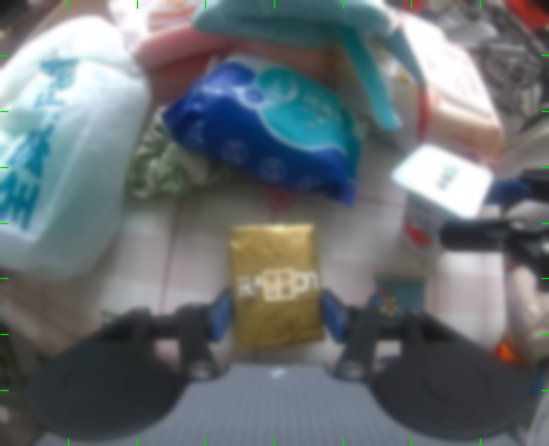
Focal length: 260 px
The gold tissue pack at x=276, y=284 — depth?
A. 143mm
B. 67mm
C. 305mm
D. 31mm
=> A
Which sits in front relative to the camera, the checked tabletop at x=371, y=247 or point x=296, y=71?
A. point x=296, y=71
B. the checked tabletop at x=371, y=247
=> A
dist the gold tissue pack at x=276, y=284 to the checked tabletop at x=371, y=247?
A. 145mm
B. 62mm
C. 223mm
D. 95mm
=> D
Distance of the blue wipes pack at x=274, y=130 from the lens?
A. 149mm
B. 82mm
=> A
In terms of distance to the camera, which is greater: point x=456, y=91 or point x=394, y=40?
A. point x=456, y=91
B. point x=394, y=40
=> A
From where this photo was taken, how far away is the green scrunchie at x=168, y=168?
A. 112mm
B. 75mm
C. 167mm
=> C
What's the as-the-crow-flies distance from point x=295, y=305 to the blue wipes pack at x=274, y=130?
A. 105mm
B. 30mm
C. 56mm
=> A
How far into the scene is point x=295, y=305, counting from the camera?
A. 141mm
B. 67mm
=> A
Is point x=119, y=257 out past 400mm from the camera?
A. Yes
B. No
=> B
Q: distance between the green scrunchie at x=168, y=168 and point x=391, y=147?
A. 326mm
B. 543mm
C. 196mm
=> C
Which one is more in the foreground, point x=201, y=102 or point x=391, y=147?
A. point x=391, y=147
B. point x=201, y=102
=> B
